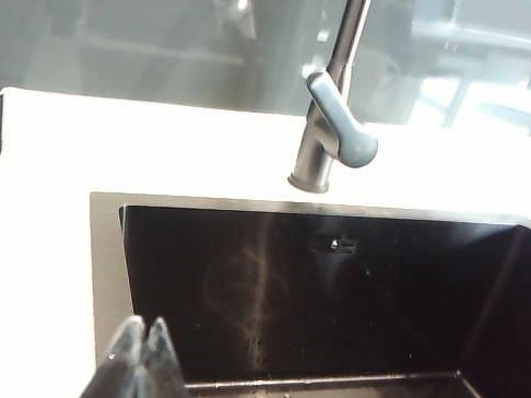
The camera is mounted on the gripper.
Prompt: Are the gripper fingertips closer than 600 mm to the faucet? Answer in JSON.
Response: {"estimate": true}

